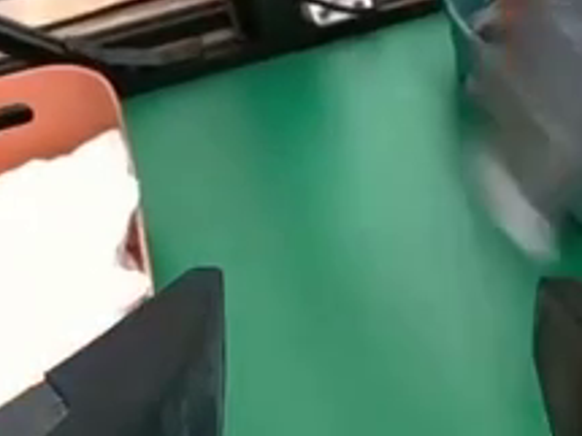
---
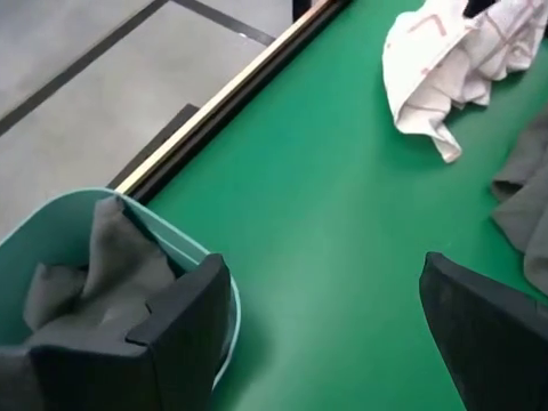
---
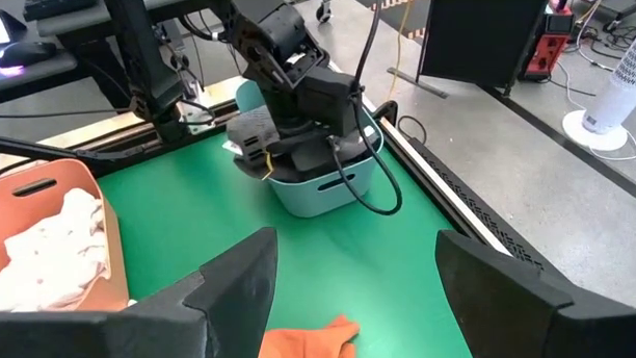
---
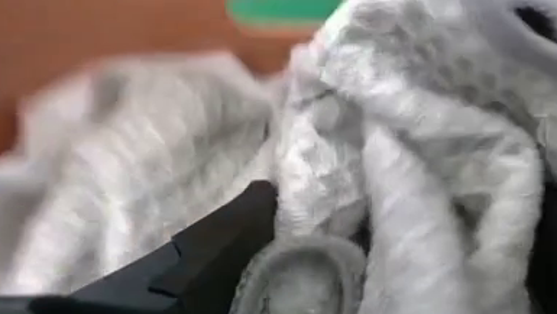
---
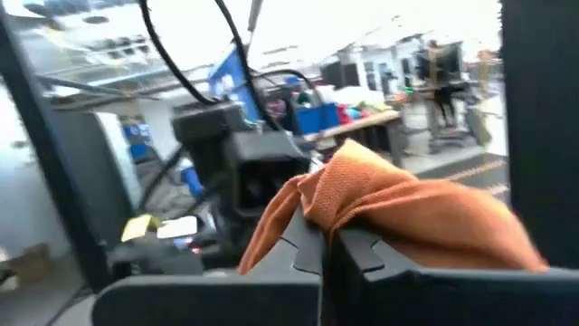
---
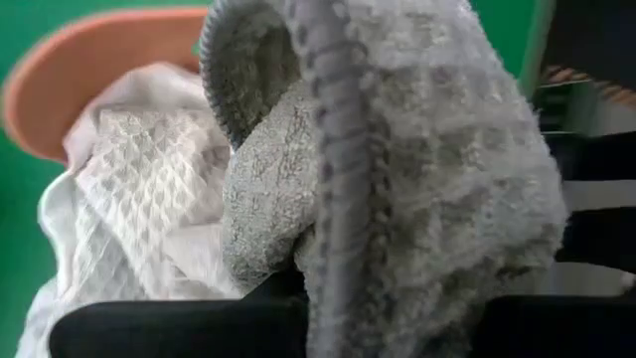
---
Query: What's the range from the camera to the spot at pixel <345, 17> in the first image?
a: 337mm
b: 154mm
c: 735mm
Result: c
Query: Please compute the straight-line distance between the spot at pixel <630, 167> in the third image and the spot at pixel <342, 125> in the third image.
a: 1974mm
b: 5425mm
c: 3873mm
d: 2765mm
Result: a
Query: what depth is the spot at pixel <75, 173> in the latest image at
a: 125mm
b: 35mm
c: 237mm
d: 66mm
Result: a
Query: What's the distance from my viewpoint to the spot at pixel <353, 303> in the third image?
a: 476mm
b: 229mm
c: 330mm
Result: a
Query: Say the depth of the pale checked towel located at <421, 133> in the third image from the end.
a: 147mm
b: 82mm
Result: b
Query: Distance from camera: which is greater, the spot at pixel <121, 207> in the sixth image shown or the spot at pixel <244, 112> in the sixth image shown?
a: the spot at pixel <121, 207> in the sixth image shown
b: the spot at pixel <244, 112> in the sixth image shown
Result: a
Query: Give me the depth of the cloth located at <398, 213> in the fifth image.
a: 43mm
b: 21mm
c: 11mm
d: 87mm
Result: d
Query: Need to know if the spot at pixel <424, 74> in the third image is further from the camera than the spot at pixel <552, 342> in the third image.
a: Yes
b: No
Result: a
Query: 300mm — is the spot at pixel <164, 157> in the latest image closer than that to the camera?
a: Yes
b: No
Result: a
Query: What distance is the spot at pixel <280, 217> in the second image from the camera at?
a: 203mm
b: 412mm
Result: b
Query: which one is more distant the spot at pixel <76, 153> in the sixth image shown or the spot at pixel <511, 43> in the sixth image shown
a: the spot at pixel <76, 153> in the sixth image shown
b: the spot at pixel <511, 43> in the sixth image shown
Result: b
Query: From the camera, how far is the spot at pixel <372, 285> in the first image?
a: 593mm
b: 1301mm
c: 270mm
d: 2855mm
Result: a
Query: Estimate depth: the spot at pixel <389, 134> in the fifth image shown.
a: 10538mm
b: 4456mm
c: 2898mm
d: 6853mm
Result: c
